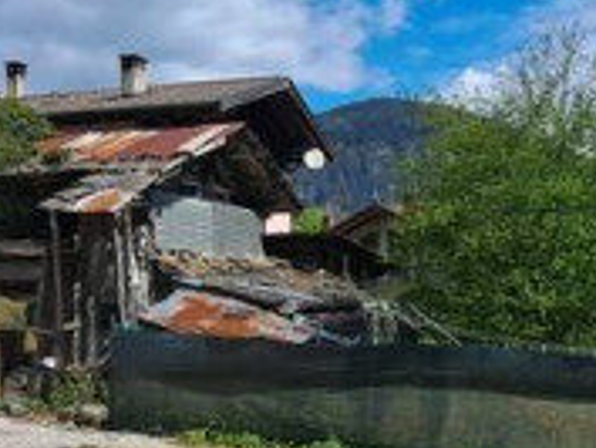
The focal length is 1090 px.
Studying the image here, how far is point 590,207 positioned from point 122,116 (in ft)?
58.7

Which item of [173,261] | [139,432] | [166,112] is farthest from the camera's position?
[166,112]

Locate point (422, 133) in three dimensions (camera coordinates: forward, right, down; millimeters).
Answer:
(23235, 2724, -1951)

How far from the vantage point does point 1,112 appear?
21.8m

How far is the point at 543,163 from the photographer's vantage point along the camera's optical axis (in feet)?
66.2

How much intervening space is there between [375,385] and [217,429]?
2.48 meters

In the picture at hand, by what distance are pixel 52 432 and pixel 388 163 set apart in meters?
11.5

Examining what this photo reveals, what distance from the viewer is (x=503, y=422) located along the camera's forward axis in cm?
1151

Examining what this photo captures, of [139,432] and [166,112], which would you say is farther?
[166,112]

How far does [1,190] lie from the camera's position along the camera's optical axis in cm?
1899

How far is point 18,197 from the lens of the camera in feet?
61.9

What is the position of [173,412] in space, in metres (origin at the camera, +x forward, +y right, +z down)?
(14.57, -1.58, 2.47)

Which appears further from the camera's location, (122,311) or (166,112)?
(166,112)

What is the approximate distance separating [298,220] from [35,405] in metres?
19.7

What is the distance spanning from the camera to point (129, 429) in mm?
14993

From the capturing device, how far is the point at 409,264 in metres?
21.9

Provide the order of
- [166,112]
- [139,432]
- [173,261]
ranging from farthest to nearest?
[166,112]
[173,261]
[139,432]

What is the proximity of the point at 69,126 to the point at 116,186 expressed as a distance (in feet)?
58.8

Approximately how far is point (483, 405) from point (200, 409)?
4.18 metres

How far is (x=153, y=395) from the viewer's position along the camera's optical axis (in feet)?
48.5

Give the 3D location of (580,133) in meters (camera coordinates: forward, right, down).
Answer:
(20.79, 5.55, -1.78)

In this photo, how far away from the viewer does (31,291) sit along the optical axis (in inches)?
720
